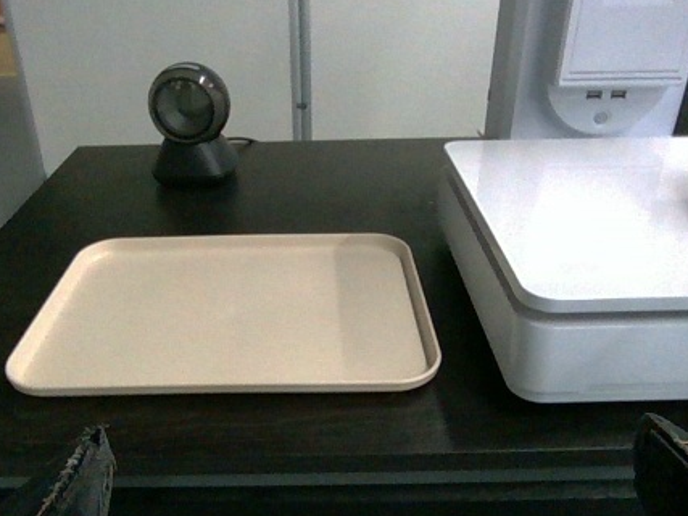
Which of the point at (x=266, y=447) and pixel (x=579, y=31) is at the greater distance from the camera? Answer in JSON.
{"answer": "pixel (x=579, y=31)"}
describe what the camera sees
A dark tabletop holds an empty tray, a small black device with a round head, and a bulky white machine on the right.
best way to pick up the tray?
Grip it by the rim and keep it level.
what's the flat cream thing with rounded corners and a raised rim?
It's a shallow serving-style tray.
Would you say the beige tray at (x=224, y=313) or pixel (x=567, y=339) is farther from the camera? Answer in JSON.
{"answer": "beige tray at (x=224, y=313)"}
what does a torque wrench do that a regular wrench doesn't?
It lets you tighten a fastener to a specific torque.
